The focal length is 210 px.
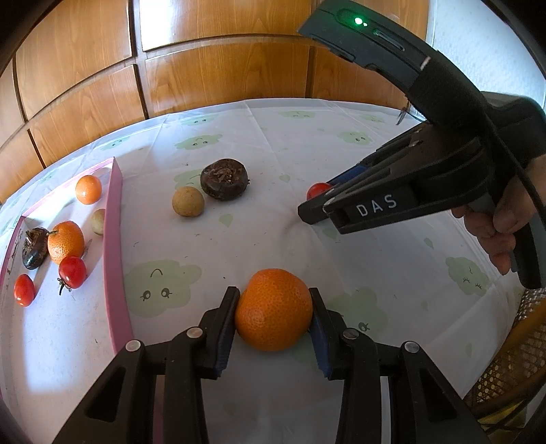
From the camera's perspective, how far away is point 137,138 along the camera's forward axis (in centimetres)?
28.0

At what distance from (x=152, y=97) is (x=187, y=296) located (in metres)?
0.452

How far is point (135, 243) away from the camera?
14.7 centimetres

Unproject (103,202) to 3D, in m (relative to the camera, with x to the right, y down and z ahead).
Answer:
(-0.182, -0.038, 0.172)

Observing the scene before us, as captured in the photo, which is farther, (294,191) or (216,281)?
(294,191)

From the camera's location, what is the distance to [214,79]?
1.125 ft

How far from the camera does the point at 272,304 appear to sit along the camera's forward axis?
90 mm

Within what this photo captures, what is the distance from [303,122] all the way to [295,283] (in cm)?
30.1

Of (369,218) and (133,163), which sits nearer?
(369,218)

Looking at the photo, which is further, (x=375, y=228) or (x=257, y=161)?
(x=257, y=161)

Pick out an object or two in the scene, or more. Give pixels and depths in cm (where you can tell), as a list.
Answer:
- dark brown flattened fruit [224, 178]: 16.8 cm
- pink tray [116, 219]: 15.1 cm
- small orange [88, 189]
- stem [53, 232]
- tan round fruit [188, 202]: 15.4 cm
- tablecloth [273, 143]: 25.4 cm

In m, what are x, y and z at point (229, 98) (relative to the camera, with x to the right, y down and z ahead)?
(-0.094, -0.313, 0.389)

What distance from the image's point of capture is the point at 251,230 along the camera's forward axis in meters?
0.161

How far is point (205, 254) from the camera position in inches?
5.69

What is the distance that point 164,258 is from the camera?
14.0cm

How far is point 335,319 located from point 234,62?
48.3cm

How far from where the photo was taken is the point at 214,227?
0.162 metres

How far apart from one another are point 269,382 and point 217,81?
50.0cm
